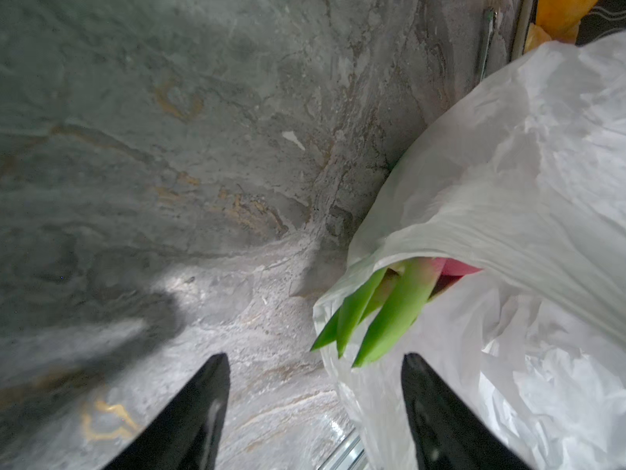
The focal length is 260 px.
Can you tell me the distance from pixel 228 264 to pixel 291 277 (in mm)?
40

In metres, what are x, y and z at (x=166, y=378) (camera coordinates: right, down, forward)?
(-0.058, 0.053, 0.109)

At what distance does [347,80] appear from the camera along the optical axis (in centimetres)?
13.8

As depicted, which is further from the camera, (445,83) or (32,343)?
(445,83)

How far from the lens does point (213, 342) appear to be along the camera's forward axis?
0.120 m

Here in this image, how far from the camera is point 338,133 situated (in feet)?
0.470

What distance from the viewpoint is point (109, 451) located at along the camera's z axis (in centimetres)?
10.1

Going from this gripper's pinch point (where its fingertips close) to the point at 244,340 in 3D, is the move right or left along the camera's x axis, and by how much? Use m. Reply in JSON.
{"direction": "left", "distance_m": 0.035}

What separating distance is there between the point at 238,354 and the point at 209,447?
0.052 metres

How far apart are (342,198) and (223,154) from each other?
0.263 feet

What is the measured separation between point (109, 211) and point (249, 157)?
51 millimetres

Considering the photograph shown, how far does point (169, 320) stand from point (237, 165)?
62 millimetres

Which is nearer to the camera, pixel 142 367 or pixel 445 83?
pixel 142 367

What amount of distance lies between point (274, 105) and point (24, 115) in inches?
2.97

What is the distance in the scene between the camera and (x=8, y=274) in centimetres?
7.0

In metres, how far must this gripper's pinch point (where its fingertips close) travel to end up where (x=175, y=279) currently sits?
0.061

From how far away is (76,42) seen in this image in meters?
0.066

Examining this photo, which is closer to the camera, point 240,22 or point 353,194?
point 240,22

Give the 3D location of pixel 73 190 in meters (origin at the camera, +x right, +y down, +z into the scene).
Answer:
(-0.067, -0.012, 0.074)

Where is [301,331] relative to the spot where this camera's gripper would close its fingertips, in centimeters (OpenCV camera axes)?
(-0.8, 0.9, 6.7)

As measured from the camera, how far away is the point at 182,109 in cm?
8.7

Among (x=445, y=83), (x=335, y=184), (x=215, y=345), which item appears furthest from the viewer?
(x=445, y=83)

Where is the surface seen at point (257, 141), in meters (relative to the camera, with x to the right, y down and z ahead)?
(-0.023, -0.037, 0.110)

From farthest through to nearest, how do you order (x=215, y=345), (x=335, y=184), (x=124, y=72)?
1. (x=335, y=184)
2. (x=215, y=345)
3. (x=124, y=72)

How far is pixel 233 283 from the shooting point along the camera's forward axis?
0.120 meters

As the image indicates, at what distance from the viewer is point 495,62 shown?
12.02 inches

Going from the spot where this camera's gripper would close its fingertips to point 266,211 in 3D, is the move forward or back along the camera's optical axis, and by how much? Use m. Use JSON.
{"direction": "forward", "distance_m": 0.026}
